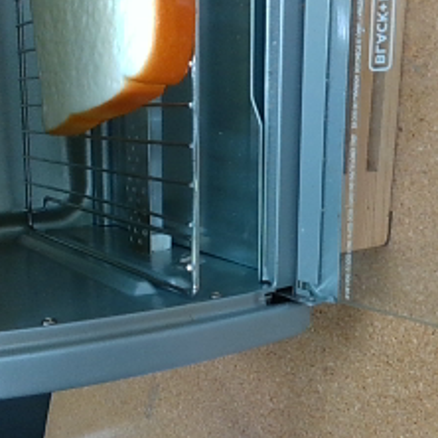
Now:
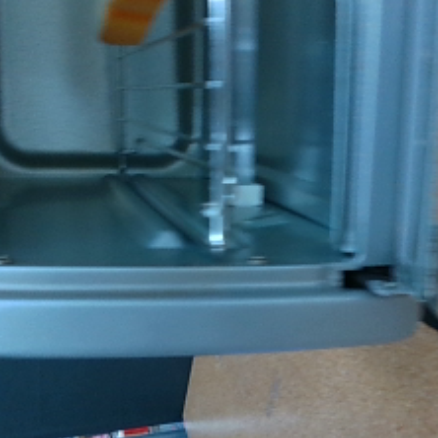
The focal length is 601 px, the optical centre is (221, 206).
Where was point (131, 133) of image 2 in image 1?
[34, 194]
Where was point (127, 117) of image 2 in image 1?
[26, 179]
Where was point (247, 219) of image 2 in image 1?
[177, 263]
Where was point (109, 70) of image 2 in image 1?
[8, 140]
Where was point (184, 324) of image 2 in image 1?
[181, 344]
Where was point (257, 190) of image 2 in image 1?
[167, 238]
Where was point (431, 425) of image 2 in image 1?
[297, 390]
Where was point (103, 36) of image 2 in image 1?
[51, 132]
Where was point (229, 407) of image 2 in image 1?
[102, 419]
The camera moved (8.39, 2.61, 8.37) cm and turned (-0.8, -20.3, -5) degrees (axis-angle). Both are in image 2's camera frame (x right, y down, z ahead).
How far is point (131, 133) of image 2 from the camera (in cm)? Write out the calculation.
In image 1: (34, 194)
Lens distortion: small
Without the rotation = (34, 194) rotated by (0.8, 20.3, 5) degrees = (254, 180)
Disparity in x = 254 - 131 = 123 px
Pixels from centre = 254 - 221 = 33 px
Depth = (focal length * move right - pixels from centre * move ahead) / disparity = (601 * 8.39 - 33 * 8.37) / 123 = (5042.39 - 276.21) / 123 = 4766.18 / 123 = 38.7 cm
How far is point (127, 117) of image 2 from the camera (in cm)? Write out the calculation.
In image 1: (26, 179)
Lens distortion: small
Without the rotation = (26, 179) rotated by (0.8, 20.3, 5) degrees = (248, 165)
Disparity in x = 248 - 127 = 121 px
Pixels from centre = 248 - 221 = 27 px
Depth = (focal length * move right - pixels from centre * move ahead) / disparity = (601 * 8.39 - 27 * 8.37) / 121 = (5042.39 - 225.99) / 121 = 4816.4 / 121 = 39.8 cm
